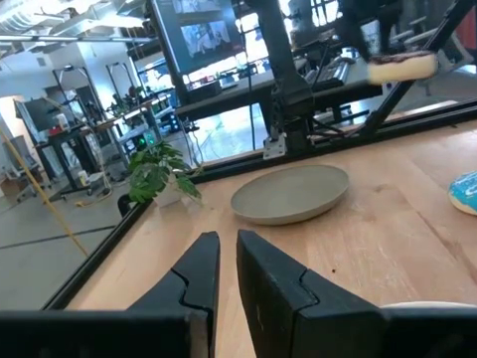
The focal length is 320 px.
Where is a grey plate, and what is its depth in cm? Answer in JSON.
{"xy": [294, 193], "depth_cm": 56.4}
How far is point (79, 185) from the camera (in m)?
4.207
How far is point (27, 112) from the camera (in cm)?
412.2
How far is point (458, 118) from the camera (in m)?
0.608
